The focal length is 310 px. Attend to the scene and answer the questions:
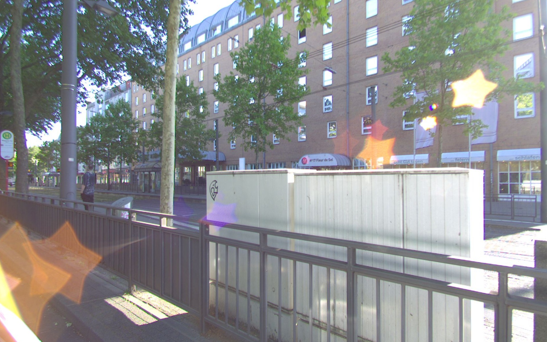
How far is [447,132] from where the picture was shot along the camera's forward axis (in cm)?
2564

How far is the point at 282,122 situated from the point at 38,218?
15661 millimetres

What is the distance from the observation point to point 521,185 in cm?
2758

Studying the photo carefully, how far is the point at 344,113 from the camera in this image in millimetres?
31713

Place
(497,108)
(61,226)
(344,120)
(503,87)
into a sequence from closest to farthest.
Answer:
1. (61,226)
2. (503,87)
3. (497,108)
4. (344,120)

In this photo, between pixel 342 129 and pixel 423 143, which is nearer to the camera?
pixel 423 143

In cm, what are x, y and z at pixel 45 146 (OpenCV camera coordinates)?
(-5047, -525, 6585)

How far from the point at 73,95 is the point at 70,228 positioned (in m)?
2.60

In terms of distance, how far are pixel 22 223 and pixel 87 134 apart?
42645mm

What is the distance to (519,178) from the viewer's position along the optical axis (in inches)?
900

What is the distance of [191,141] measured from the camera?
1137 inches

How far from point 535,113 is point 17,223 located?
29.6 m

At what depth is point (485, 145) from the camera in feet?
78.5

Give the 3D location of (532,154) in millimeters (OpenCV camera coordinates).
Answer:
(17791, -1068, 21960)

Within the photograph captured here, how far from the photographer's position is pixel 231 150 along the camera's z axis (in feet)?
141

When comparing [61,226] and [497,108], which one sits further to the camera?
[497,108]

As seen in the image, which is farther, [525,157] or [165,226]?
[525,157]

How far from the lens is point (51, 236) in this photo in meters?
5.89

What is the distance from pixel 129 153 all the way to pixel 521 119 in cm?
3743

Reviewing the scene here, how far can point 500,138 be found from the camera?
2343 centimetres

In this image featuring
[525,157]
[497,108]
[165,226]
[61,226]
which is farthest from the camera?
[525,157]

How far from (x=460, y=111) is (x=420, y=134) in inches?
455

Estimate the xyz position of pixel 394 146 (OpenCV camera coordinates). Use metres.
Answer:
(10.93, -2.16, 28.33)
